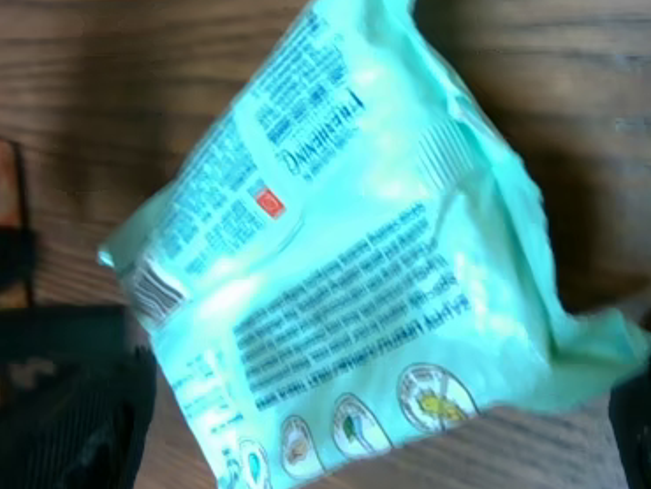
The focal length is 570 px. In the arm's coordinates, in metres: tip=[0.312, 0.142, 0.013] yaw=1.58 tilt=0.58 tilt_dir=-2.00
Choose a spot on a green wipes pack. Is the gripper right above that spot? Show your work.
Green wipes pack: pixel (333, 264)
Going straight down, the gripper lands at: (384, 381)
Offset right in the picture ≈ -0.011 m
Offset up in the picture ≈ 0.018 m
Picture right, in the arm's axes = (cos(yaw), sin(yaw)) = (cos(1.58), sin(1.58)) = (-0.009, 1.000)
Picture up, in the arm's axes = (-sin(yaw), cos(yaw)) = (-1.000, -0.009)
Move = offset right × picture right + offset up × picture up = -0.011 × (-0.009, 1.000) + 0.018 × (-1.000, -0.009) = (-0.018, -0.011) m
Goal = tip + move = (0.312, 0.142) + (-0.018, -0.011) = (0.294, 0.131) m
Distance to move = √((-0.018)² + (-0.011)²) = 0.021 m
Lined up (within 0.02 m)? 0.021 ≥ 0.02, so no
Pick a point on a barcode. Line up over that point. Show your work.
Barcode: pixel (157, 298)
Going straight down, the gripper lands at: (384, 381)
Offset right in the picture ≈ -0.059 m
Offset up in the picture ≈ 0.001 m
Picture right, in the arm's axes = (cos(yaw), sin(yaw)) = (cos(1.58), sin(1.58)) = (-0.009, 1.000)
Picture up, in the arm's axes = (-sin(yaw), cos(yaw)) = (-1.000, -0.009)
Move = offset right × picture right + offset up × picture up = -0.059 × (-0.009, 1.000) + 0.001 × (-1.000, -0.009) = (0.000, -0.059) m
Goal = tip + move = (0.312, 0.142) + (0.000, -0.059) = (0.312, 0.083) m
Distance to move = √(0.000² + (-0.059)²) = 0.059 m
Lined up already (within 0.02 m)? 0.059 ≥ 0.02, so no
